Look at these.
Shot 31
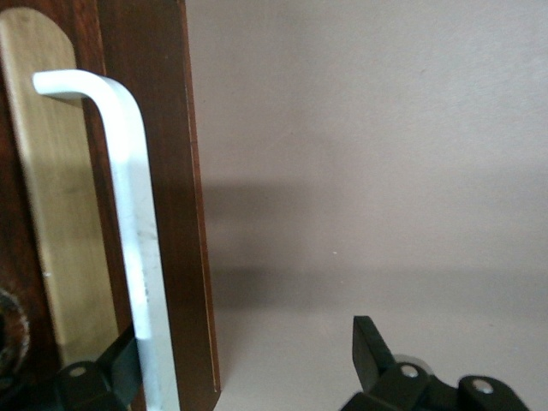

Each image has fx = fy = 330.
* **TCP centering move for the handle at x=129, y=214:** Left by 4.0 centimeters; up by 6.5 centimeters
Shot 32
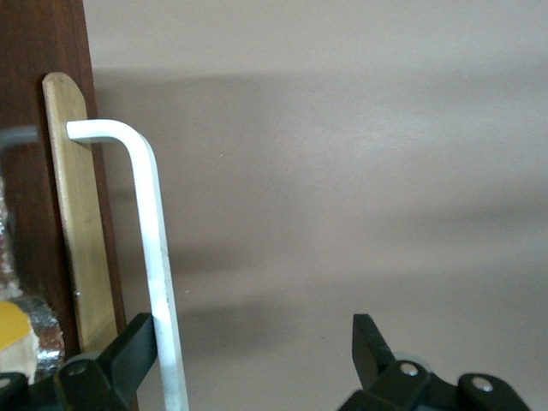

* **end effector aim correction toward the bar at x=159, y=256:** Left by 3.9 centimeters; up by 4.4 centimeters
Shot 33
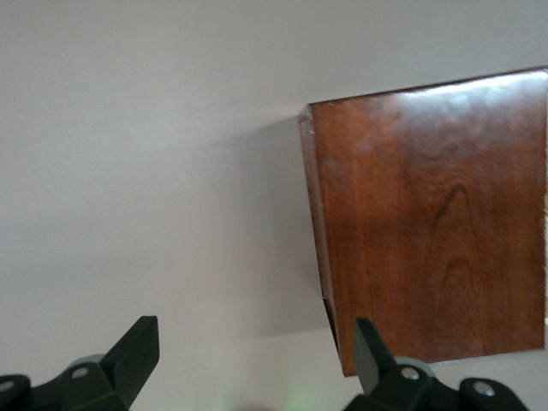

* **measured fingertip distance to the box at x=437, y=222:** 29.7 centimeters
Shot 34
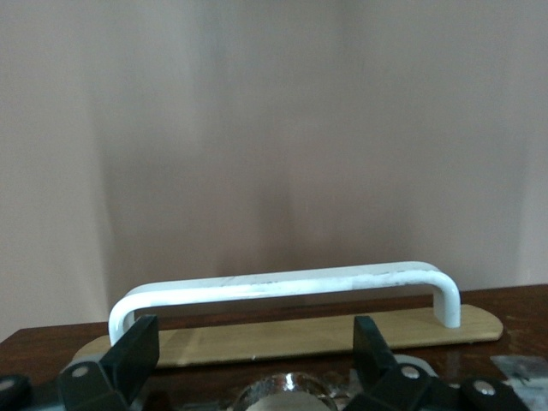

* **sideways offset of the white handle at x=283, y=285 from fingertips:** Right by 1.4 centimeters
